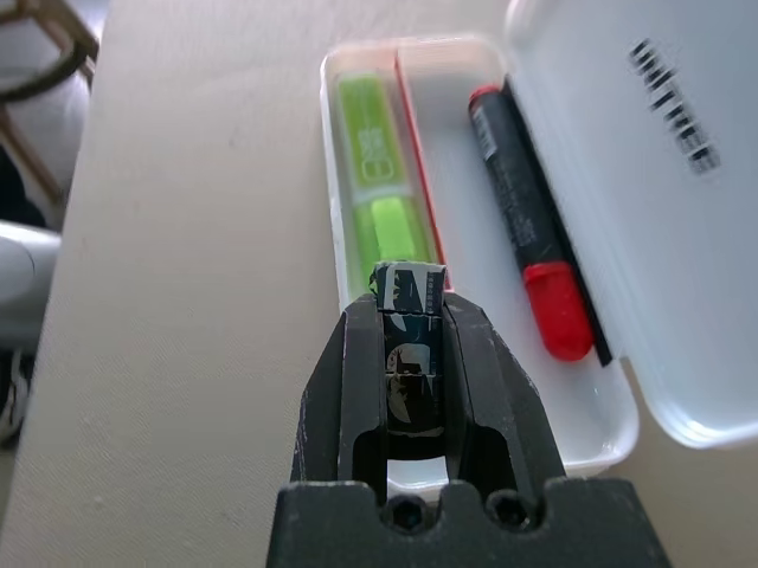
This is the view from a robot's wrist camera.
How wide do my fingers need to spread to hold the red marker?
0.6 inches
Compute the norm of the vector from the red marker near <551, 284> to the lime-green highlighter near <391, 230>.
2.5 inches
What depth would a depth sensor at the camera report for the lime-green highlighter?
7.2 inches
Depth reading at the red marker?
6.6 inches
